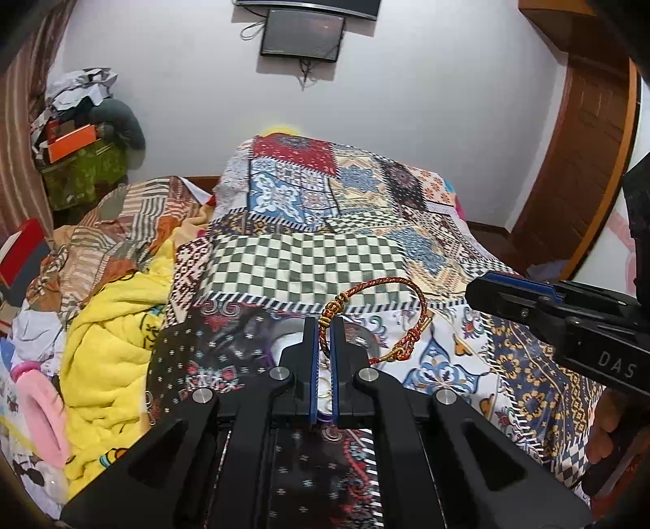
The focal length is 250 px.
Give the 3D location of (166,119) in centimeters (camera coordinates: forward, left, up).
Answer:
(104.8, 92.2, 82.0)

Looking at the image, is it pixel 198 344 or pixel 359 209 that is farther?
pixel 359 209

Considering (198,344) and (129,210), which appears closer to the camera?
(198,344)

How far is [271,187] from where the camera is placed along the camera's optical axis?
51.4cm

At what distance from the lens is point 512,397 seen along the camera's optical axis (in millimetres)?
211

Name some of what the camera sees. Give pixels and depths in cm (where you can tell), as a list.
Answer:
- heart-shaped purple jewelry box [368, 336]: 23.5 cm
- patchwork quilt [325, 261]: 32.1 cm
- wooden door [581, 163]
- yellow blanket [114, 338]

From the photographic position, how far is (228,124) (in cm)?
117.4

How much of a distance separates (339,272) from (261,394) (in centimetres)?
24.1

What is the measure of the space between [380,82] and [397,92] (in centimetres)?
11.9

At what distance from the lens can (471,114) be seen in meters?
1.268

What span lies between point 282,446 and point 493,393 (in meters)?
0.238

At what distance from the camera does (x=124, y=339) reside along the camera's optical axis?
0.785 ft

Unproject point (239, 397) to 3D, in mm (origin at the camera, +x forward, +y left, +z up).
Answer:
(67, 27, -43)

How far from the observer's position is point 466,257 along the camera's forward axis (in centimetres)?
57.2

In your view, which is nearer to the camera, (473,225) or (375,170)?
(375,170)

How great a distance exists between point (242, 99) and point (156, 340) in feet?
4.327

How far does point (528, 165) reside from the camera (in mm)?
1549

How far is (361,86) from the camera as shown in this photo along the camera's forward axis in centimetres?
113.7
